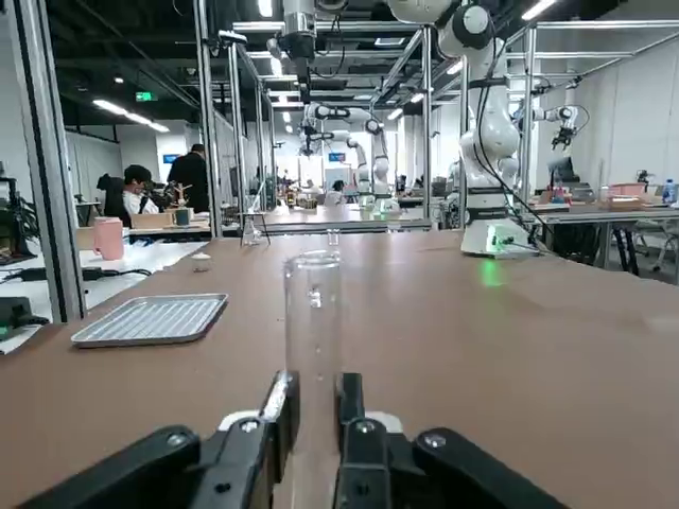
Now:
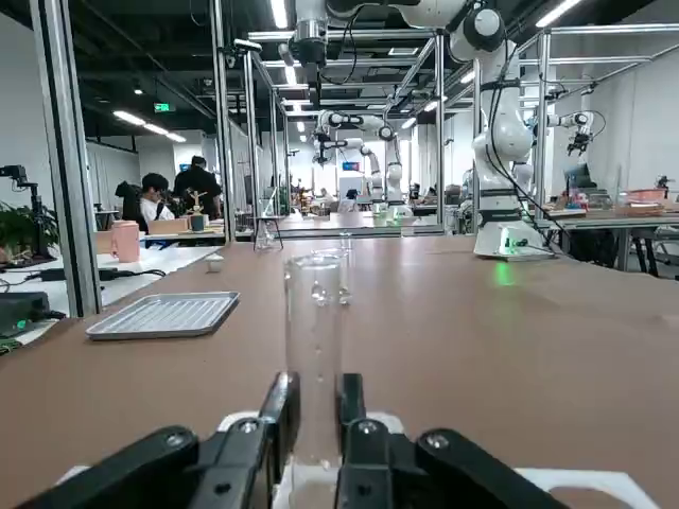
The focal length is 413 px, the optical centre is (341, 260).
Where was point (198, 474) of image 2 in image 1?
on the gripper
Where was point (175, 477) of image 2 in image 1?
on the gripper
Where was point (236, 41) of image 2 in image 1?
[220, 33]
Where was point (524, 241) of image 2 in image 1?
[510, 239]
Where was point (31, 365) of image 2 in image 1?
[14, 376]
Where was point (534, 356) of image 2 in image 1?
[522, 363]
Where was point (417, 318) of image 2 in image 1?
[406, 322]
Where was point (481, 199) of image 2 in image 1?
[468, 197]
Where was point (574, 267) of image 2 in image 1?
[559, 266]
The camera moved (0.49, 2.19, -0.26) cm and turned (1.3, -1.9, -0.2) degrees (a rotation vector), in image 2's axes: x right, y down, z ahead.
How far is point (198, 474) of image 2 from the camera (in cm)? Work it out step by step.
Match in image 1: it moves with the camera, so can't triangulate
Depth: about 8.3 cm
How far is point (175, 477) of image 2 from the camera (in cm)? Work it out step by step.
Match in image 1: it moves with the camera, so can't triangulate
Depth: about 9.8 cm
